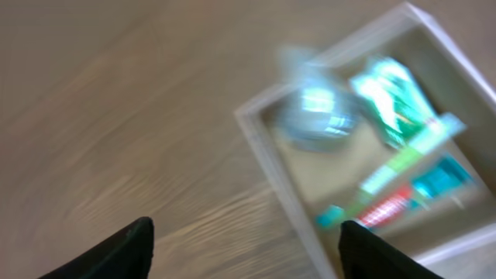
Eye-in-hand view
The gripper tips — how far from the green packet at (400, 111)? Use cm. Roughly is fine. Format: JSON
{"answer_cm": 26}
